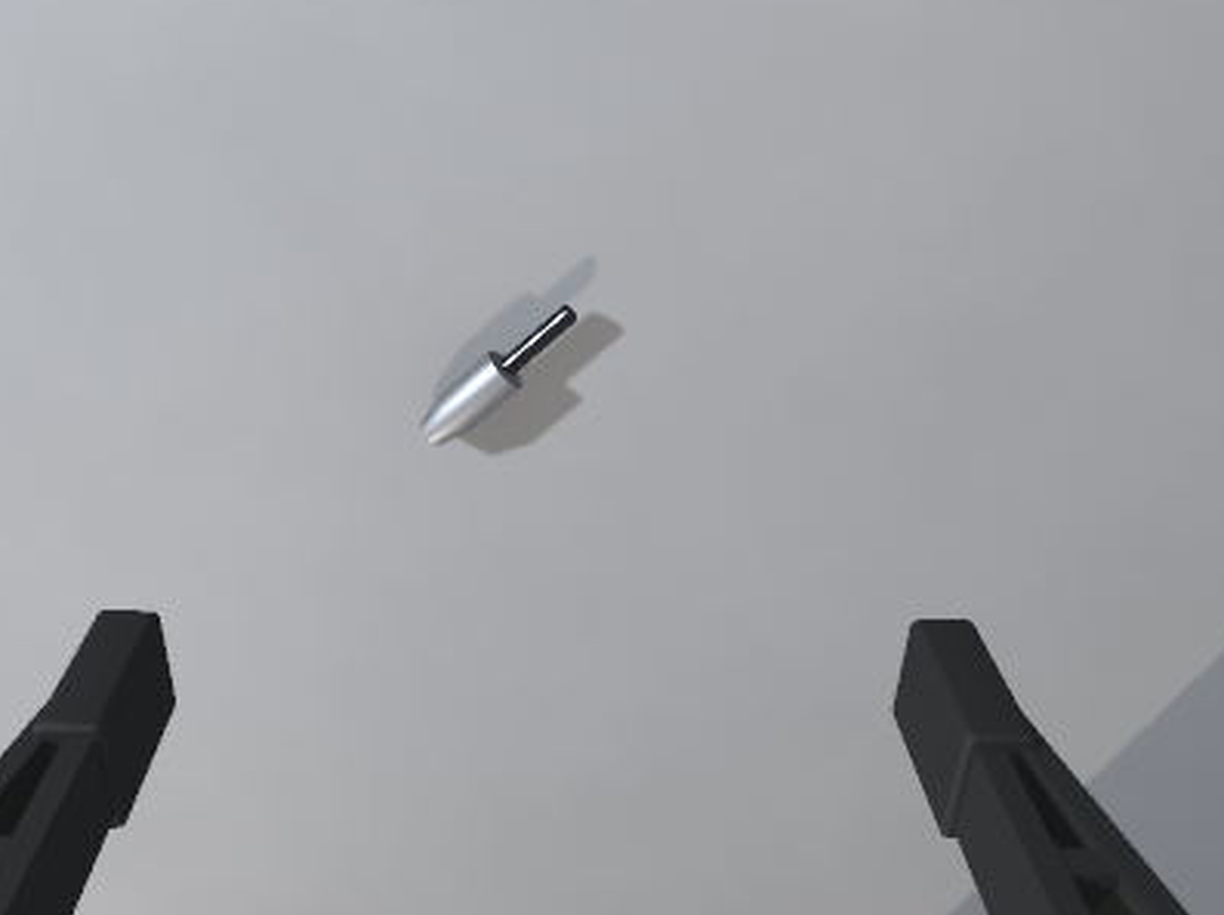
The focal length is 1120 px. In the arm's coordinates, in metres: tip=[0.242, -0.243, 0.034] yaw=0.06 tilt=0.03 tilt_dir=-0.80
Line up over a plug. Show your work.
Plug: at (488, 383)
Where the gripper would land: (525, 262)
Gap right in the picture ≈ -0.007 m
Gap up in the picture ≈ -0.022 m
Picture right, in the arm's axes = (cos(yaw), sin(yaw)) = (cos(0.06), sin(0.06)) = (0.998, 0.060)
Picture up, in the arm's axes = (-sin(yaw), cos(yaw)) = (-0.060, 0.998)
Move = gap right × picture right + gap up × picture up = -0.007 × (0.998, 0.060) + (-0.022) × (-0.060, 0.998) = (-0.006, -0.022) m
New position = tip + move = (0.242, -0.243) + (-0.006, -0.022) = (0.236, -0.265) m
Distance to move = √((-0.006)² + (-0.022)²) = 0.023 m
Lined up before moving (within 0.02 m)? 0.023 ≥ 0.02, so no
